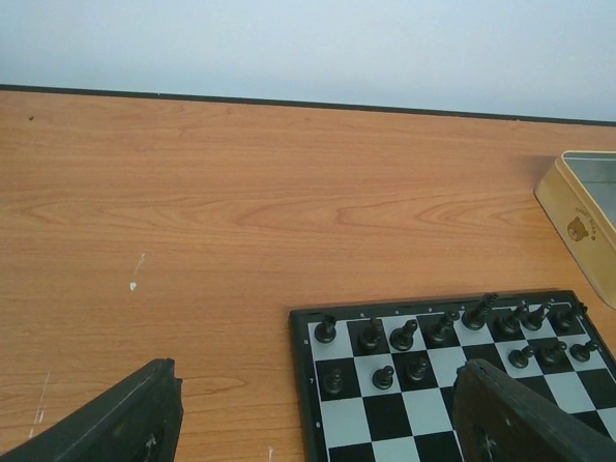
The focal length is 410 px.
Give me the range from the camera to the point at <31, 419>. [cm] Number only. 28.1
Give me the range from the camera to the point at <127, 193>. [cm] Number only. 42.4
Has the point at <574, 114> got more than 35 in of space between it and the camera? No.
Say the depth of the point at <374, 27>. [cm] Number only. 52.2
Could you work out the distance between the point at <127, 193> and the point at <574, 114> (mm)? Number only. 682
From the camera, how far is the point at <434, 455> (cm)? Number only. 28.0
